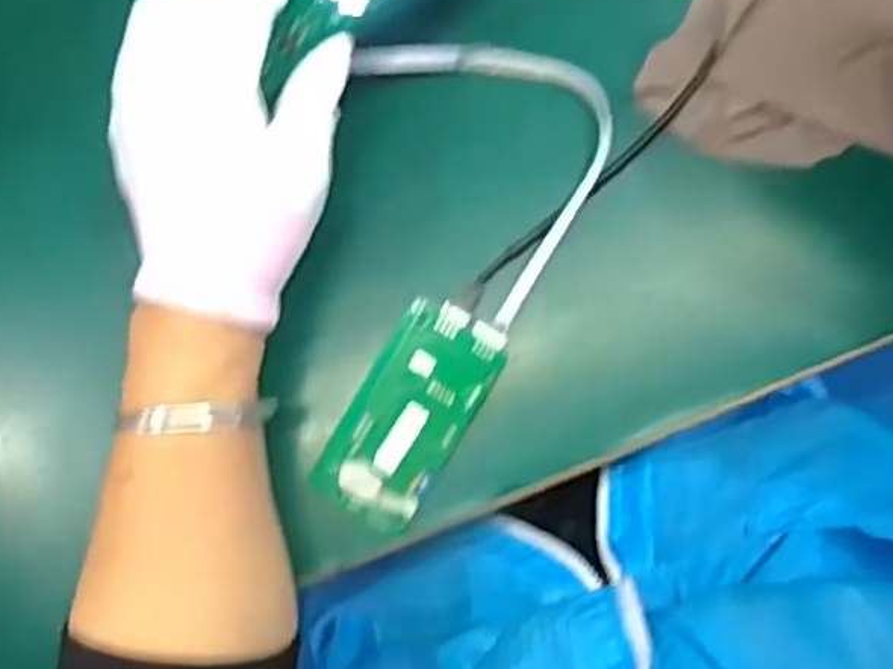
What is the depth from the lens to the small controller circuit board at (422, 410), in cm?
39.8
